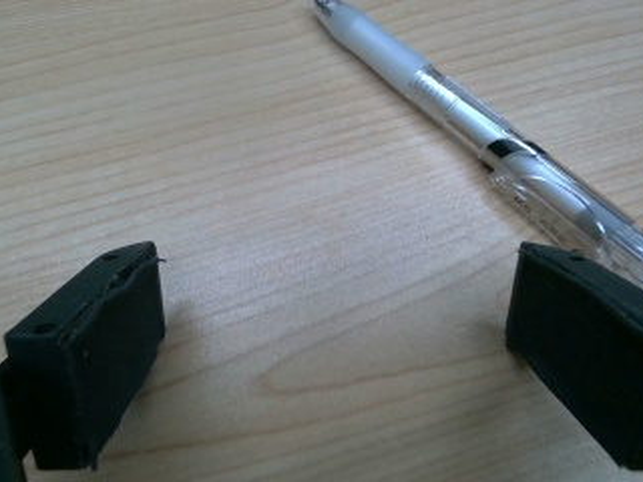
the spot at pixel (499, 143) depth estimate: 12.3 cm
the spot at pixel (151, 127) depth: 13.0 cm
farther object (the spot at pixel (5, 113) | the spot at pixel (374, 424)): The spot at pixel (5, 113)
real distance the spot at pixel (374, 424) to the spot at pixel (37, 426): 6.4 cm
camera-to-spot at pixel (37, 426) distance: 6.0 cm
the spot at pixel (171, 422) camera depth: 9.2 cm
